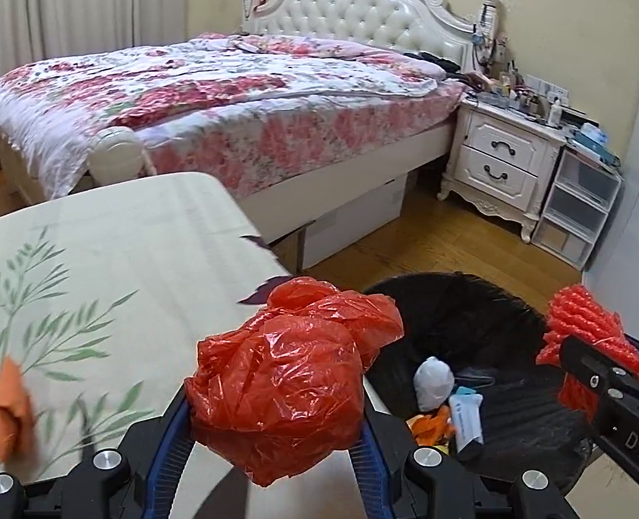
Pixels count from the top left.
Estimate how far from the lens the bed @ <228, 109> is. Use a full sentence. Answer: The bed @ <228, 109> sits 28 in from the camera.
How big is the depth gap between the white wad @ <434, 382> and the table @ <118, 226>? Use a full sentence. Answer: The depth of the white wad @ <434, 382> exceeds that of the table @ <118, 226> by 4 in.
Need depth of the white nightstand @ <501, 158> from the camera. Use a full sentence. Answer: The picture puts the white nightstand @ <501, 158> at a depth of 63 in.
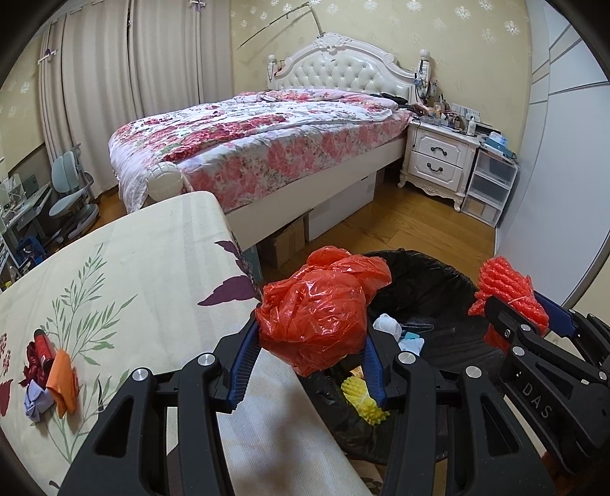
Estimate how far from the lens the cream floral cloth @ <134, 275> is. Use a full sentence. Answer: The cream floral cloth @ <134, 275> sits 8 in from the camera.
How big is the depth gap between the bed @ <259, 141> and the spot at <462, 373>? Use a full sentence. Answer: The depth of the bed @ <259, 141> exceeds that of the spot at <462, 373> by 23 in.
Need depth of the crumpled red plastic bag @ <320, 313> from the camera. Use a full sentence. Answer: The picture puts the crumpled red plastic bag @ <320, 313> at a depth of 4 in.
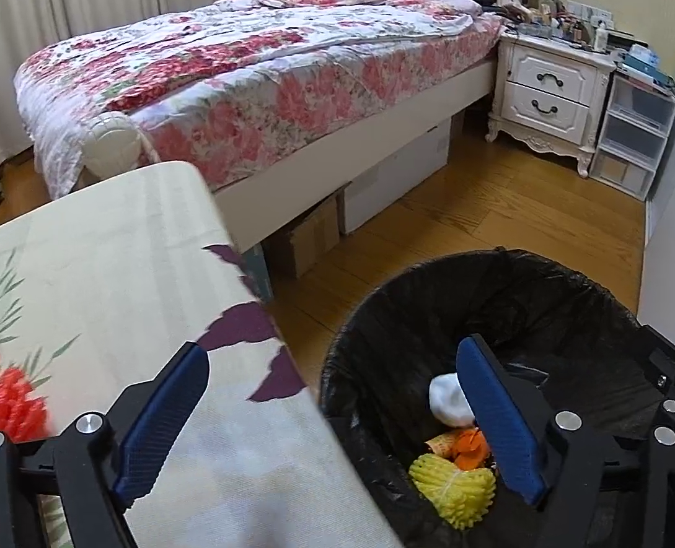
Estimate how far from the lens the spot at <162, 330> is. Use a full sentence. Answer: The spot at <162, 330> sits 7 in from the camera.
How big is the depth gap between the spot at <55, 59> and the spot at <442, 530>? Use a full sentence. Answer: The depth of the spot at <55, 59> exceeds that of the spot at <442, 530> by 37 in.
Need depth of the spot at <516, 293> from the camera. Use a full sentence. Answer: The picture puts the spot at <516, 293> at a depth of 13 in.
